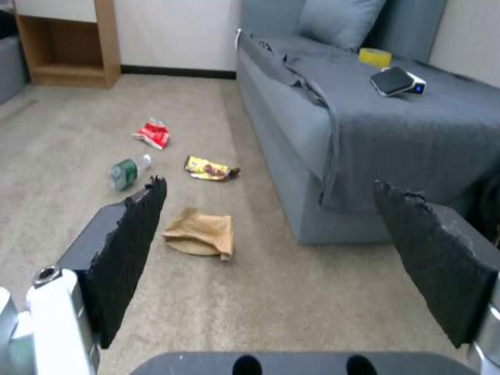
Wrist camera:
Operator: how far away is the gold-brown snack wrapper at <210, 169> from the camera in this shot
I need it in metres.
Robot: About 0.931 metres from the camera.
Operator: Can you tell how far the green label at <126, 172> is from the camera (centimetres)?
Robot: Approximately 79.3 centimetres.
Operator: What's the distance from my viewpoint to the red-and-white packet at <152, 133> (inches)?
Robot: It's roughly 43.2 inches from the lens.
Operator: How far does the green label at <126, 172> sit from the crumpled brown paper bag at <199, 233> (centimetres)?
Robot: Estimated: 32.3 centimetres.
